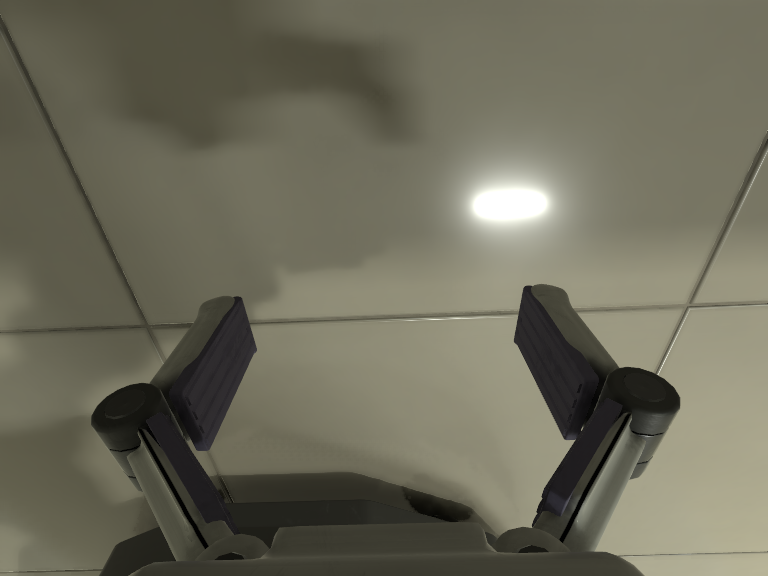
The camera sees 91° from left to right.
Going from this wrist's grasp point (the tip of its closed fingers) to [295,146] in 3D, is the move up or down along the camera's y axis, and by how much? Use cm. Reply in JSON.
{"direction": "up", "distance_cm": 9.1}

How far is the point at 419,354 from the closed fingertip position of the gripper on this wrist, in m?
0.171

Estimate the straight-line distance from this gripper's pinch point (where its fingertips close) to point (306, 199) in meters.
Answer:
0.124

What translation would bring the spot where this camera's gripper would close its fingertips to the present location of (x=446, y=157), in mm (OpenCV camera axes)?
(37, -86, 82)

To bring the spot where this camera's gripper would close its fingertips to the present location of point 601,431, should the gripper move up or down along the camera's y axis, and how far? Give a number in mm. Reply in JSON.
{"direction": "down", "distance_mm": 20}

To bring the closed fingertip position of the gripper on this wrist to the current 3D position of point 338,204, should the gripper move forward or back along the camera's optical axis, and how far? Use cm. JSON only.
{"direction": "forward", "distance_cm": 9.7}

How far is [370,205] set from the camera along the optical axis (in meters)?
0.233

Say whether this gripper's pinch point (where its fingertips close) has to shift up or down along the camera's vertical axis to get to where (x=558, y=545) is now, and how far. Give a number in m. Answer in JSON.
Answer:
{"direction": "down", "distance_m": 0.031}

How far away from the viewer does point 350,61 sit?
19.2 centimetres

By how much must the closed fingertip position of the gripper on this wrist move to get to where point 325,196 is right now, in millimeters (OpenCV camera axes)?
(-36, -67, 94)

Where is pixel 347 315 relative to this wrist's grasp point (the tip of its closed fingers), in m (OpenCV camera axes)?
(-0.027, 0.010, 0.142)

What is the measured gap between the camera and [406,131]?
0.210 meters

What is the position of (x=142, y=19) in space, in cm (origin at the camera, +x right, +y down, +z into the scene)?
(-11.7, -13.0, 18.2)

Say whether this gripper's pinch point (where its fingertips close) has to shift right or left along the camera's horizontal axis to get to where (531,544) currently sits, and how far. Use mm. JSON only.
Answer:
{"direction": "right", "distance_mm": 24}

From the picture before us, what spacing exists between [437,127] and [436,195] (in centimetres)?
3.9

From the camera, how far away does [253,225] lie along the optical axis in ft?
0.786

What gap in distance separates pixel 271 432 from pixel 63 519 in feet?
1.005

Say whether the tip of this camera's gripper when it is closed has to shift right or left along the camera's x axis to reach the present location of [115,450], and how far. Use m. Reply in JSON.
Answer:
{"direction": "left", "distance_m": 0.063}

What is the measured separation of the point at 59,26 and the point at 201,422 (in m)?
0.214

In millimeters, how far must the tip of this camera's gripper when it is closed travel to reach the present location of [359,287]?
131
